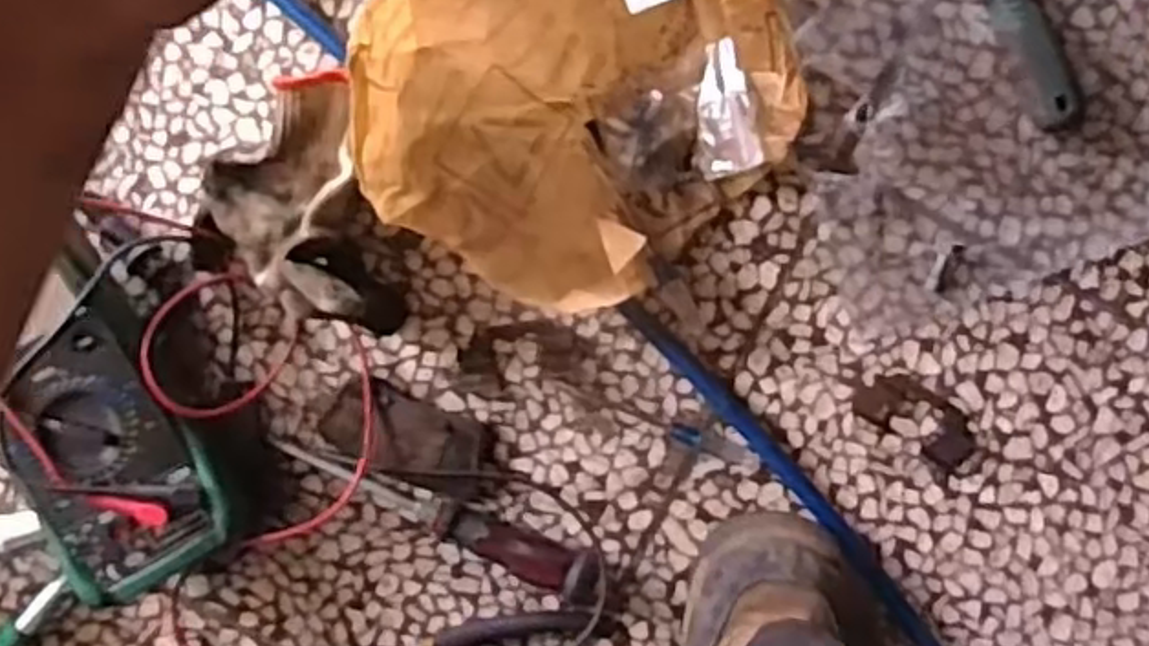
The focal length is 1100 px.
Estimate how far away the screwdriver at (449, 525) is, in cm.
62.9
